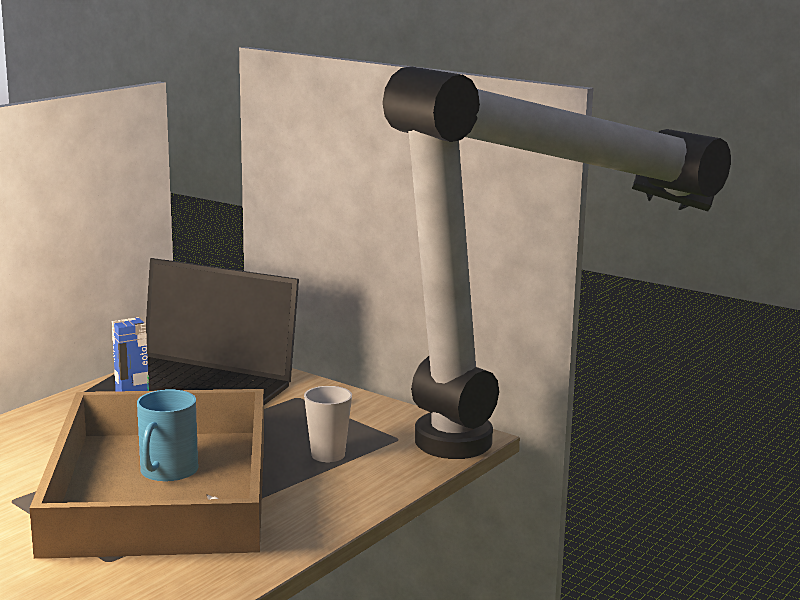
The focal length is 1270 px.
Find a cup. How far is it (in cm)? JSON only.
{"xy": [328, 421], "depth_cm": 196.0}
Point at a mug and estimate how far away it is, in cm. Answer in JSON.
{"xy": [167, 435], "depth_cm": 188.9}
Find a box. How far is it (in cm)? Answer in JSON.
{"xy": [130, 355], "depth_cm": 206.3}
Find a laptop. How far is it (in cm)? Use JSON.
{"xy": [217, 329], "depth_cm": 232.0}
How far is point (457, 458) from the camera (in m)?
2.007
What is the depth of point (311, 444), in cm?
199.5
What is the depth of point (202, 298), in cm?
232.6
